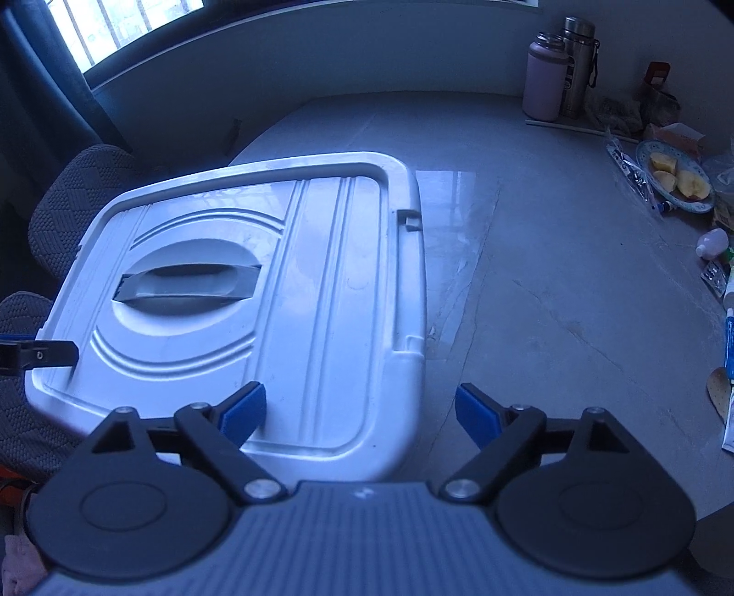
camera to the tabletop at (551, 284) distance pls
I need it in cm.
35.2
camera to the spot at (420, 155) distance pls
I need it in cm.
50.9
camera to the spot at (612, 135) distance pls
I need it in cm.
47.9
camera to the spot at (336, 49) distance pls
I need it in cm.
58.3
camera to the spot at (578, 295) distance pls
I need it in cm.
34.1
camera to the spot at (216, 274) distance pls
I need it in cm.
19.7
